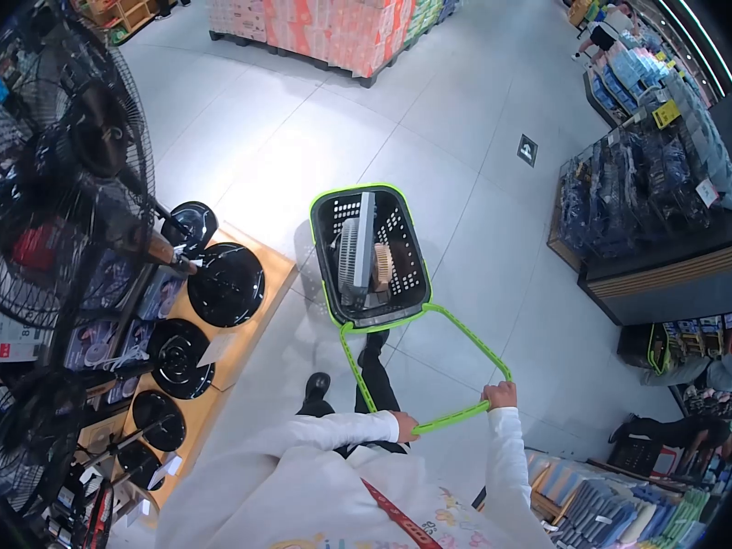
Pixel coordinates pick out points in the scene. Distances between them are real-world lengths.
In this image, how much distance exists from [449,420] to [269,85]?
78.86 inches

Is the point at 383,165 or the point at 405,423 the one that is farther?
the point at 383,165

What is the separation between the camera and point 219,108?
1.381 meters

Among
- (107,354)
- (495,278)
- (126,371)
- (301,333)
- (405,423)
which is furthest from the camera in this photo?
(495,278)

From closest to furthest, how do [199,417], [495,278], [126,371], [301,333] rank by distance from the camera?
1. [126,371]
2. [199,417]
3. [301,333]
4. [495,278]

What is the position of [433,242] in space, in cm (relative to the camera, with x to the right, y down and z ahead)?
(35.7, -16.9, 146.0)

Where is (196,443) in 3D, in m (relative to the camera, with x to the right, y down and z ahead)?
(-0.744, 0.751, 0.912)

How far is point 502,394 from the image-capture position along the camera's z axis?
0.526 m

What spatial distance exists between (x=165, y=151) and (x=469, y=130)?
2009 millimetres

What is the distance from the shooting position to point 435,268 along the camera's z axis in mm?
1434

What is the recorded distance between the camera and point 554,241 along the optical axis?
1590 mm

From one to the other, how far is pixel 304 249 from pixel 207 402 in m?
0.870

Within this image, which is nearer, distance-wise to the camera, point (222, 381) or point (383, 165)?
point (222, 381)

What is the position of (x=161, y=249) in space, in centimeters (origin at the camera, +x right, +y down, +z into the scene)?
(-45.7, -5.6, 50.7)

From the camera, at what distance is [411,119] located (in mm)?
1611

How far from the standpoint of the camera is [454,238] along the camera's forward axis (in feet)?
4.876

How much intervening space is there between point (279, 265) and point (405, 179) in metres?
0.852

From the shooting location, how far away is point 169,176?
127.6 centimetres

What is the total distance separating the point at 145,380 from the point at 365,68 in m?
2.093

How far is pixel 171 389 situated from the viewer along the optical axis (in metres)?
1.074

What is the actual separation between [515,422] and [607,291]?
5.691 feet

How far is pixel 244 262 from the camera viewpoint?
1.171m

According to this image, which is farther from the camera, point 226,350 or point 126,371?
point 226,350
